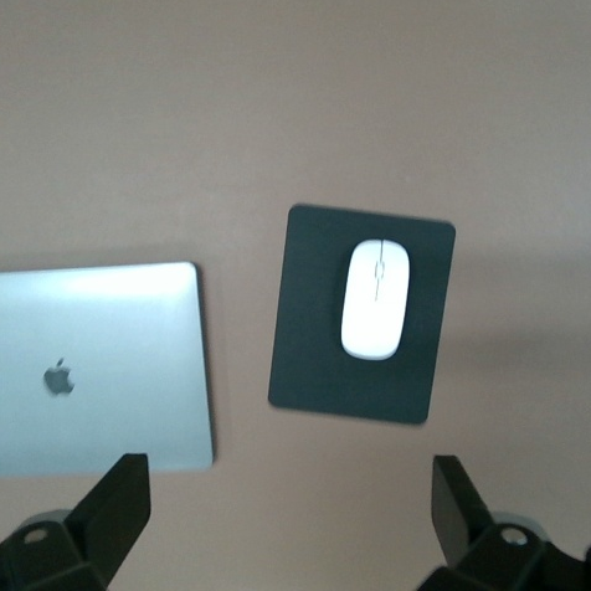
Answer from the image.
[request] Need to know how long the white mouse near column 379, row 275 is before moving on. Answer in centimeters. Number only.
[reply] 11.7
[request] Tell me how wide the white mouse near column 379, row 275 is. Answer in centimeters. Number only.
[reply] 5.7
